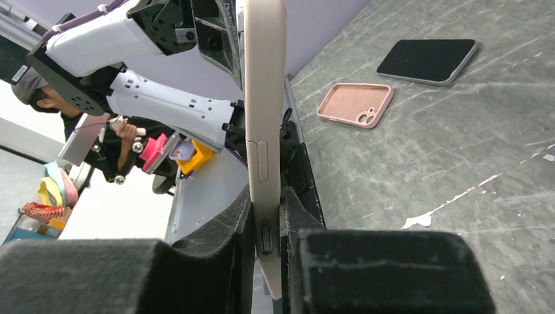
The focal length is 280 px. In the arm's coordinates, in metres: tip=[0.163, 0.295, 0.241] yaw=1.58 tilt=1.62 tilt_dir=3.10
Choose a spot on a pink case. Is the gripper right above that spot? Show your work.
Pink case: pixel (355, 103)
Where the gripper would land: (452, 294)
Error right in the picture: about -0.033 m
Error up in the picture: about 0.322 m
Picture right, in the arm's axes = (cos(yaw), sin(yaw)) = (cos(1.58), sin(1.58)) = (-0.009, 1.000)
Picture up, in the arm's axes = (-sin(yaw), cos(yaw)) = (-1.000, -0.009)
Move = error right * picture right + error up * picture up = -0.033 * (-0.009, 1.000) + 0.322 * (-1.000, -0.009) = (-0.322, -0.036) m
Goal = tip + move = (0.163, 0.295) + (-0.322, -0.036) = (-0.159, 0.259) m
Distance to move = sqrt((-0.322)^2 + (-0.036)^2) = 0.324 m
Lined up (within 0.02 m)? 0.324 >= 0.02, so no
